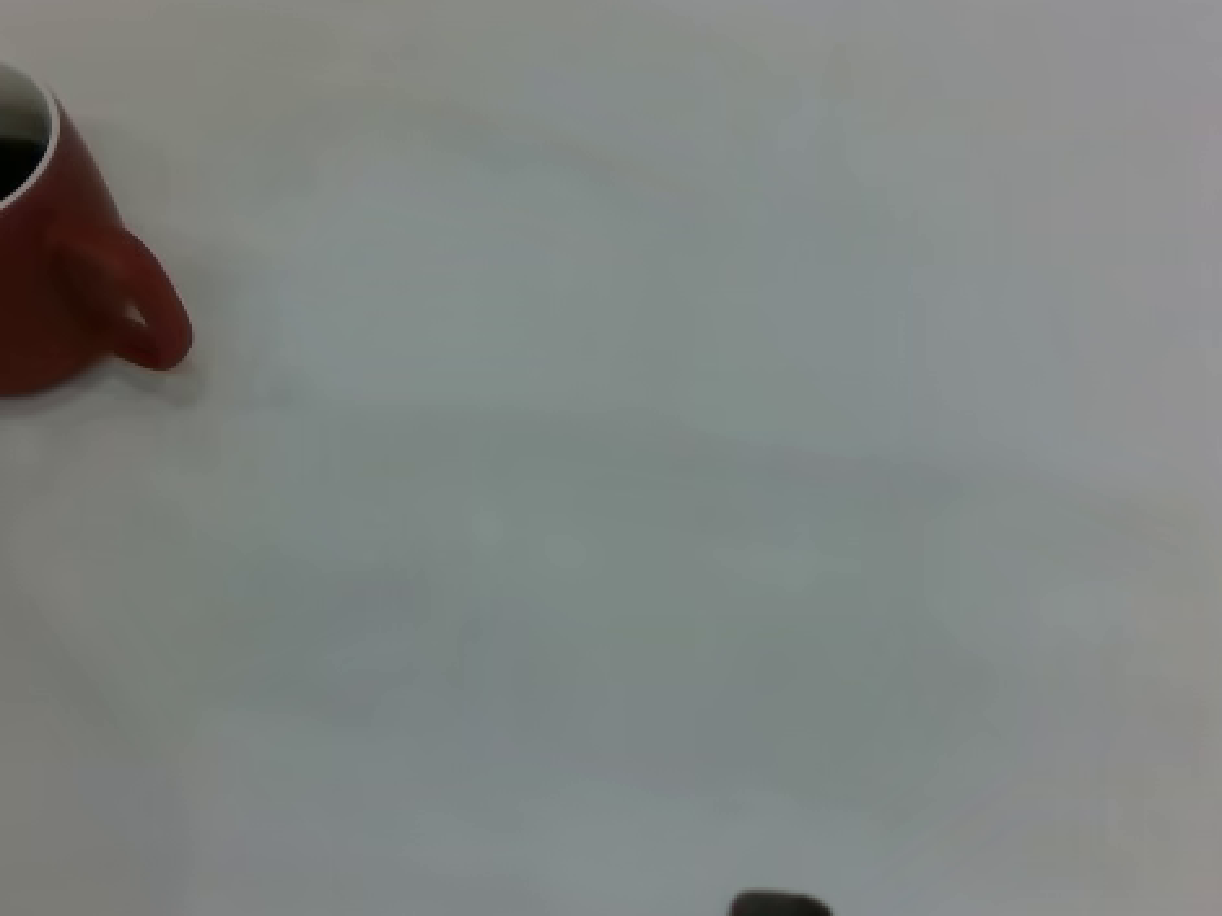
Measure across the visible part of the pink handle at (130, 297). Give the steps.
Physical size ≈ 5.6 cm
Endpoints: (91, 226), (169, 367)
Size in the image = √((169 − 91)² + (367 − 226)²) = 161 px
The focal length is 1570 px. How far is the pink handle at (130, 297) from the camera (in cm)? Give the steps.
Depth = focal length × physical size / size in the image = 1570 × 5.6 / 161 = 54.6 cm
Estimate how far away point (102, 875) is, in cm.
49.3
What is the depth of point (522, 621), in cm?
53.6
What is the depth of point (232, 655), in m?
0.53
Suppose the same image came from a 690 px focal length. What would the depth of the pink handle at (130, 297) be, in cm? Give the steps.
Depth = focal length × physical size / size in the image = 690 × 5.6 / 161 = 24.0 cm
